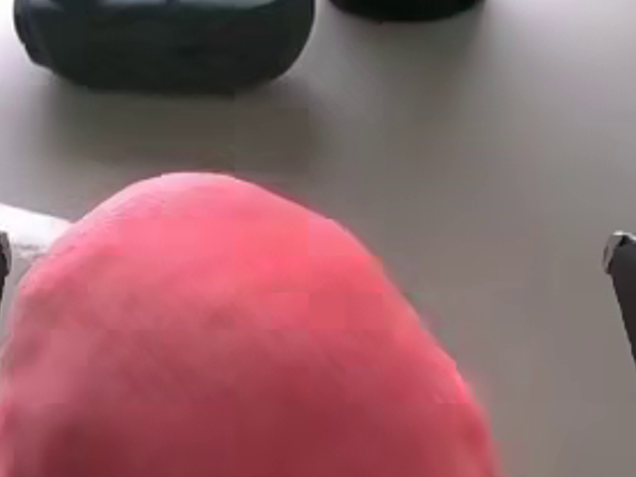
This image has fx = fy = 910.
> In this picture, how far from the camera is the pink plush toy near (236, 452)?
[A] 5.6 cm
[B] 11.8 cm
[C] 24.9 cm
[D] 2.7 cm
B
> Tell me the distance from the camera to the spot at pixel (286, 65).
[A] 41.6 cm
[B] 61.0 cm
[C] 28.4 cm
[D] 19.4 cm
C
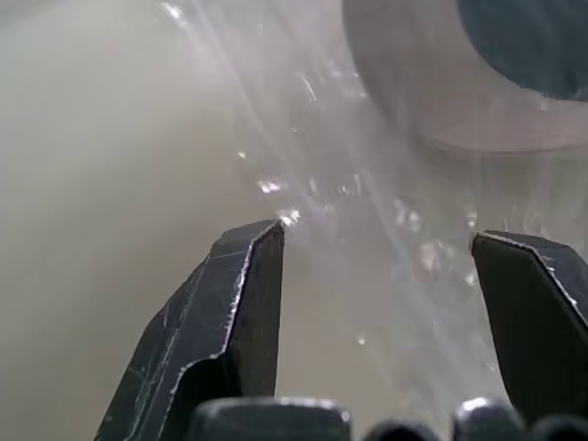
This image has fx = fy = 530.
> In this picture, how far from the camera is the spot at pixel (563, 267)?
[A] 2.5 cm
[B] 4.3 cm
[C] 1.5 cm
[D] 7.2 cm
D
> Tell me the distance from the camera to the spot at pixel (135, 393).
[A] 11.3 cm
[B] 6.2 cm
B
